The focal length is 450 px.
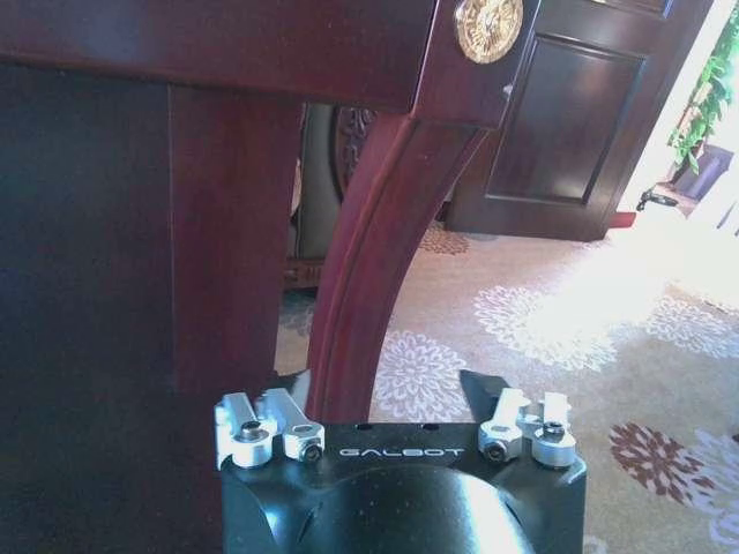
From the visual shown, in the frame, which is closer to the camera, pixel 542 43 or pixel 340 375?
pixel 340 375

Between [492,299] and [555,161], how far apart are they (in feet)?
2.74

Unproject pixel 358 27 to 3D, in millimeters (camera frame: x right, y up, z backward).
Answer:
(-3, 128, -227)

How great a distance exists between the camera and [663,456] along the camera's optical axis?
99.5 cm

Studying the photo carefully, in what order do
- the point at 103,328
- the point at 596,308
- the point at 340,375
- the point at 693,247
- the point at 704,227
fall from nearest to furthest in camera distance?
the point at 340,375, the point at 103,328, the point at 596,308, the point at 693,247, the point at 704,227

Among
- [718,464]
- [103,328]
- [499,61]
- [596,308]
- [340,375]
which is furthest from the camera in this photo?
[596,308]

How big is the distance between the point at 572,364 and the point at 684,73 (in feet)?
5.49

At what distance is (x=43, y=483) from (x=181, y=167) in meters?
0.47

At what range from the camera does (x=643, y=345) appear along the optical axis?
1407 mm

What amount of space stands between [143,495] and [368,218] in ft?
1.81

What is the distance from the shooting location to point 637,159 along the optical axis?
6.689 ft

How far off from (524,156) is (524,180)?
0.357 feet

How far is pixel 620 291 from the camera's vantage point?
1735 millimetres

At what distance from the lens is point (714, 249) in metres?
2.46

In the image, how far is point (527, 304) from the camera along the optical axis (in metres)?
1.50

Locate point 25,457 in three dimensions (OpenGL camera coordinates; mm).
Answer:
(-484, -254, -641)

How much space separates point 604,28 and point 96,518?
2.08m

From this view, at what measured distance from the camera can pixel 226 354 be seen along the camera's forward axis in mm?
809

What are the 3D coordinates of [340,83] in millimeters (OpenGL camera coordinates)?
(-13, 105, -239)

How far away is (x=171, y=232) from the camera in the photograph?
66.2cm

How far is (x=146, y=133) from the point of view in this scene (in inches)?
22.87

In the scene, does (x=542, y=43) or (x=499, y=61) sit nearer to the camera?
(x=499, y=61)
